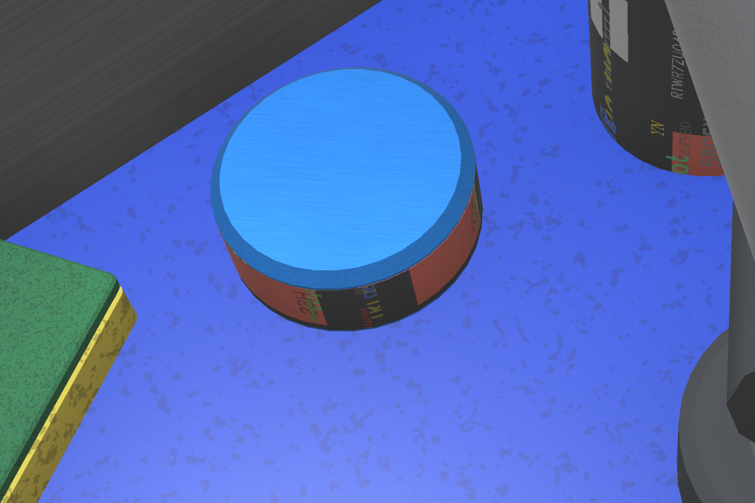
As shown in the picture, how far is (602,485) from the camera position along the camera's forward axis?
44.7cm

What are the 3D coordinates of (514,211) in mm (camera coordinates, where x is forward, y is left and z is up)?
(502, -45, 13)

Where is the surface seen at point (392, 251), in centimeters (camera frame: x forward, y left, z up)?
(45.9, -0.5, 0.0)

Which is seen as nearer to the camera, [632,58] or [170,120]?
[632,58]

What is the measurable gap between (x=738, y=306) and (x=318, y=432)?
0.565 ft

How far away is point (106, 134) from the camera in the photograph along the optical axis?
520 mm

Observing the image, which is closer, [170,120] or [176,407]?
[176,407]

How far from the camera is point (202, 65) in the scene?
52.5cm

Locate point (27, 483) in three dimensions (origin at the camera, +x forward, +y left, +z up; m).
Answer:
(0.460, 0.106, -0.070)

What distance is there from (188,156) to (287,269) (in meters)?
0.090

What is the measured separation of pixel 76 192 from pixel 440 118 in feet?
0.446

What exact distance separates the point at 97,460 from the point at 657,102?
206 mm

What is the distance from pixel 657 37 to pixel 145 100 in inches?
7.05

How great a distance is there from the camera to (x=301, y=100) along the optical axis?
0.495 m

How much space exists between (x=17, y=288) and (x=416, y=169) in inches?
5.18

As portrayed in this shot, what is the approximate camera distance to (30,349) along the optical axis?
1.539 feet

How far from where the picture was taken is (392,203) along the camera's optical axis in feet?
1.537

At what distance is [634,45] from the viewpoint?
451 millimetres

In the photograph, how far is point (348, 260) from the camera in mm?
460

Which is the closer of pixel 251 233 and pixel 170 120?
pixel 251 233

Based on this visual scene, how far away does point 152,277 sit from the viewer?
509mm
